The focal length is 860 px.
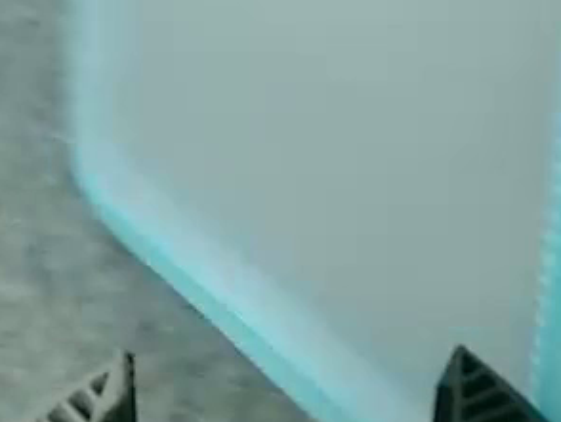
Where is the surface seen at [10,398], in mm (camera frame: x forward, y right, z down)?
(230, -74, 51)

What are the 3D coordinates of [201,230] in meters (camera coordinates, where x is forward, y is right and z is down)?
(0.229, -0.021, 0.005)

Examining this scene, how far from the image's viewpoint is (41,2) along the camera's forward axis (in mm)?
359

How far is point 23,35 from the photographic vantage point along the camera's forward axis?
0.34 metres

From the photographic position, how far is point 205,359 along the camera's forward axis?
24.3cm

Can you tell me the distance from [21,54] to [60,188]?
77 millimetres

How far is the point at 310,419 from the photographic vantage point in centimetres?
23.3

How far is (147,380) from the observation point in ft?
0.78

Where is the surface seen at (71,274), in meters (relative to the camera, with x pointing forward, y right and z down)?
(0.261, -0.064, 0.019)

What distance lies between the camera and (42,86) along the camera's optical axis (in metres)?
0.32

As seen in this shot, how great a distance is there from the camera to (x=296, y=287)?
20.1cm

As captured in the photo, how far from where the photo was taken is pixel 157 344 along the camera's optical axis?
24.5cm

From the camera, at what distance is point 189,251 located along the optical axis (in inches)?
9.25
